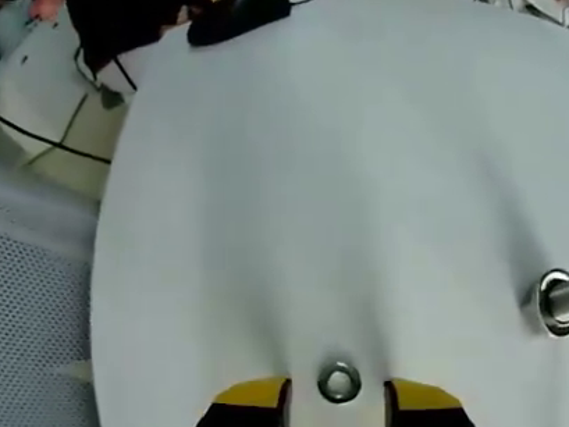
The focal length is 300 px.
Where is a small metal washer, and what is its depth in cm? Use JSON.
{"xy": [340, 384], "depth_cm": 12.2}
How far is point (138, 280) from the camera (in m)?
0.14
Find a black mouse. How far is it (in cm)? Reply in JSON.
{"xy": [238, 14], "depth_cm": 20.2}
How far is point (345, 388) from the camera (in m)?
0.12
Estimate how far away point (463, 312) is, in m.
0.13
